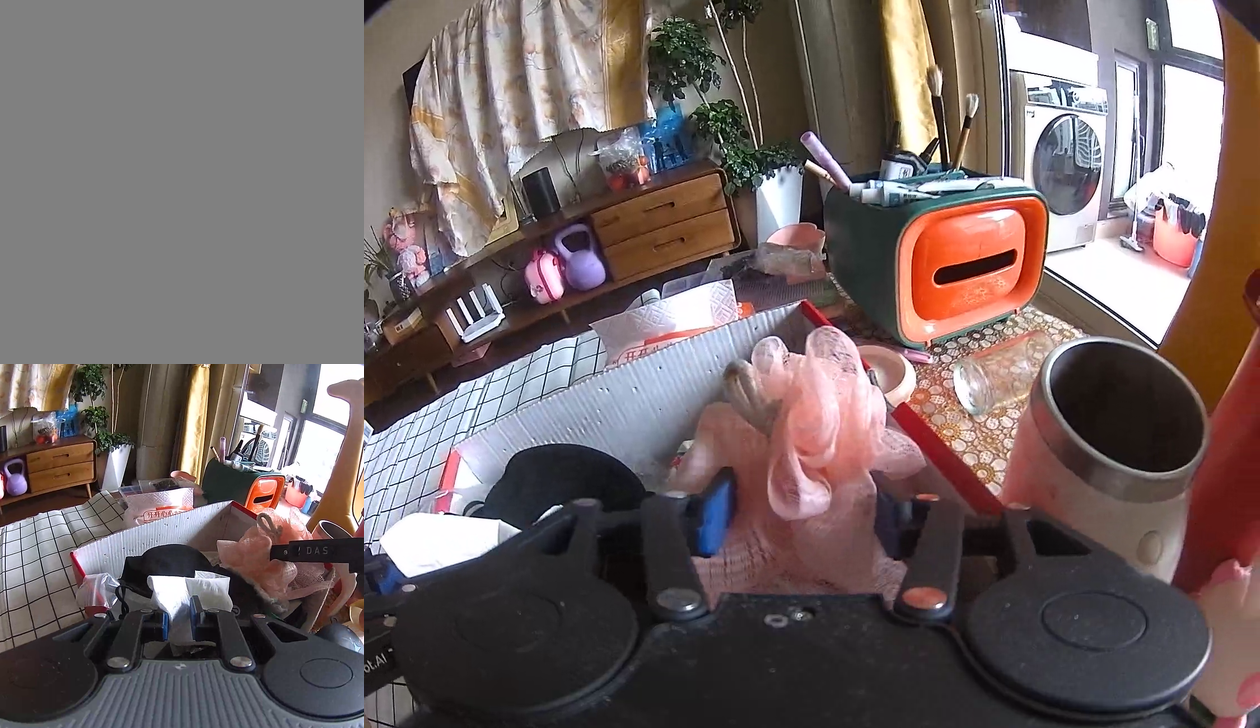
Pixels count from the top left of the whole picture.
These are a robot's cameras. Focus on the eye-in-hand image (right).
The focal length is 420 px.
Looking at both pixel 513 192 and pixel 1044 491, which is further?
pixel 513 192

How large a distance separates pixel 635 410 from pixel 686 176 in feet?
4.529

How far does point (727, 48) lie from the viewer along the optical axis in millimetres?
1197

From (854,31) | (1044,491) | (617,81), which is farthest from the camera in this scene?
(617,81)

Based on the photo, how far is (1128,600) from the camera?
1.81 inches

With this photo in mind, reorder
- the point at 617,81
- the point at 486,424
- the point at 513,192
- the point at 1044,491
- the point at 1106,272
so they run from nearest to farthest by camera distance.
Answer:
the point at 1044,491 → the point at 486,424 → the point at 617,81 → the point at 513,192 → the point at 1106,272

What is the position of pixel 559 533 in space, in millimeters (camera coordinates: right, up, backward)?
(-50, -31, -71)

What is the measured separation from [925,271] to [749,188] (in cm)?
132.0

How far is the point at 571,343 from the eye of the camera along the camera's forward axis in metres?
0.504

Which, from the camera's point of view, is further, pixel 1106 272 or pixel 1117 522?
pixel 1106 272

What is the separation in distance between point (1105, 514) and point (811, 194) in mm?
1781

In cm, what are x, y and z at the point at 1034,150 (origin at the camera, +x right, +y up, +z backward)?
(90.9, 90.9, -127.9)

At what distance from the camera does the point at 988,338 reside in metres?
0.385

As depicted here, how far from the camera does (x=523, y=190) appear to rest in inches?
52.97

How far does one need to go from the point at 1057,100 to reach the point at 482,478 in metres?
2.006

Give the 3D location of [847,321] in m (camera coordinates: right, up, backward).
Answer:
(0.044, 0.061, -0.423)

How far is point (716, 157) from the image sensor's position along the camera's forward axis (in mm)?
1528

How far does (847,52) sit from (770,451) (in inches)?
62.29

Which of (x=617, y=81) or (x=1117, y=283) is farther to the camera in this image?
(x=1117, y=283)

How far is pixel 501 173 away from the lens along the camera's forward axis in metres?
1.209

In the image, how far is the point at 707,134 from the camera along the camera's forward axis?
4.670 ft

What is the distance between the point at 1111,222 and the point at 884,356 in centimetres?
224.5

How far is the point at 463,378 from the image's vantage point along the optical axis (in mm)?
1475
